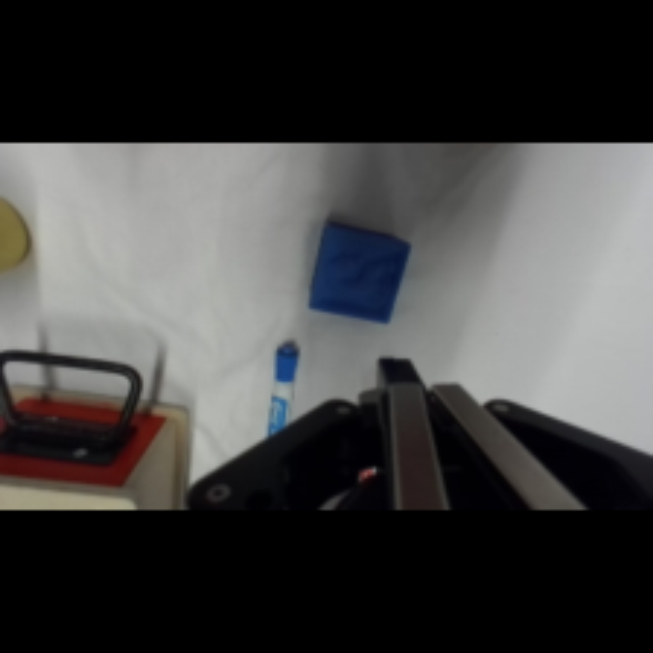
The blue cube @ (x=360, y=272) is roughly 5.4 cm across.
